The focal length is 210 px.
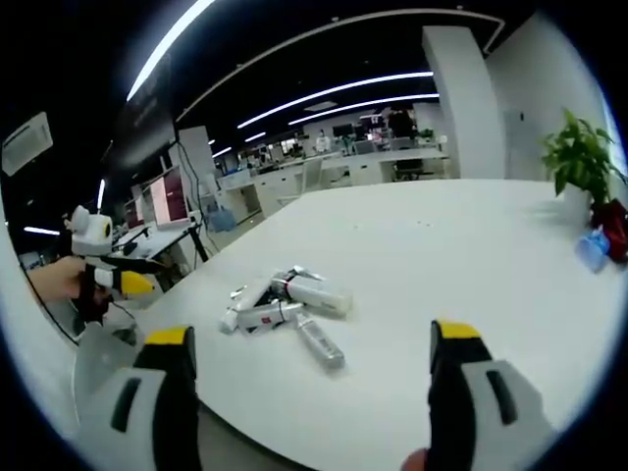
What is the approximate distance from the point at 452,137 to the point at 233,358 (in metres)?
2.947

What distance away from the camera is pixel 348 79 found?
366.8 cm

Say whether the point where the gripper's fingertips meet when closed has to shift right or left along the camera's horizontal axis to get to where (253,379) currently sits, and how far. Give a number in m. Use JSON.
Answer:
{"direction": "left", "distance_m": 0.096}

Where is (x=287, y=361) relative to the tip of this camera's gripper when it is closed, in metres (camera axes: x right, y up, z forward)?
(-0.048, -0.132, 0.132)

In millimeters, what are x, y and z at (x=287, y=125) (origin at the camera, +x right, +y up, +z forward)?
(-724, 3171, 5351)

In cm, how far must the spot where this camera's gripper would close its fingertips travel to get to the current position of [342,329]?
19.5

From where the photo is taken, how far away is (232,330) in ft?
1.097

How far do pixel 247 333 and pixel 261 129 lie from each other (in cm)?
608.0

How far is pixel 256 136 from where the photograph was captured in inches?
211.44

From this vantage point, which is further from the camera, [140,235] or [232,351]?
[140,235]

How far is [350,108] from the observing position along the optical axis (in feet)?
16.502

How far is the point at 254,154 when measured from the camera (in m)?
5.247

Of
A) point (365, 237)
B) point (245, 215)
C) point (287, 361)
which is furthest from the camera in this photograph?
point (245, 215)

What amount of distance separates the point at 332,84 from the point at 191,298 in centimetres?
504.2

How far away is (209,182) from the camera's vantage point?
3.789 metres

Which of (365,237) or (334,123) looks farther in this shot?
(334,123)

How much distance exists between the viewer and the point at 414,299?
12.02 inches

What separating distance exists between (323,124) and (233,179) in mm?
3372

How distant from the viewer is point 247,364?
0.263m

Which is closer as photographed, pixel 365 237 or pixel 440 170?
pixel 365 237

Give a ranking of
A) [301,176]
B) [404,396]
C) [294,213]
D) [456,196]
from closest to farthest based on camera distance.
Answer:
[404,396], [456,196], [294,213], [301,176]

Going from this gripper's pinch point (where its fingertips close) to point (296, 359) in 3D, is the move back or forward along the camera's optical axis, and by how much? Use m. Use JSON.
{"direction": "forward", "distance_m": 0.132}

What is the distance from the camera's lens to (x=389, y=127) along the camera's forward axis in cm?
366.8

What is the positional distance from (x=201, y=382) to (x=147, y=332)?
271mm

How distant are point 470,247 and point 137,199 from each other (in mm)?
1880

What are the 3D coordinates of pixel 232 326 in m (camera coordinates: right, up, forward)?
(-0.147, -0.170, 0.333)

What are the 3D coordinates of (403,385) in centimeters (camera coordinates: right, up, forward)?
(11.0, -18.2, 18.0)
